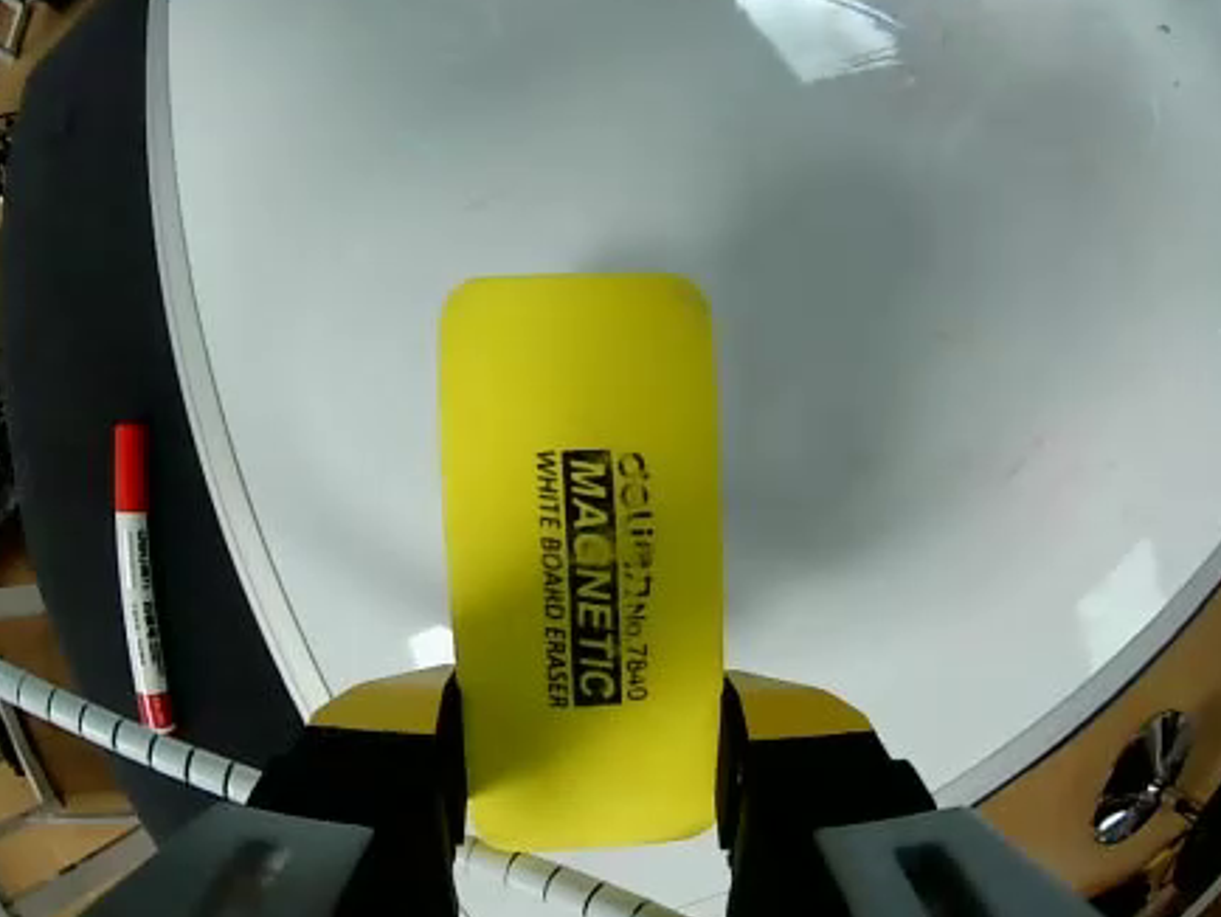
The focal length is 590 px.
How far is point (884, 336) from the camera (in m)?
0.17
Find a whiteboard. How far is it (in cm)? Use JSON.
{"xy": [803, 153], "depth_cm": 18.1}
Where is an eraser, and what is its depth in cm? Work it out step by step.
Position in the image: (578, 434)
Edges: (447, 567), (720, 556)
Size in the image = √((720 - 447)² + (567 - 556)²) = 273 px
Physical size ≈ 4.4 cm
Depth = focal length × physical size / size in the image = 590 × 4.4 / 273 = 9.5 cm
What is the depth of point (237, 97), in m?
0.21
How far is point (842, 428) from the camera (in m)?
0.17
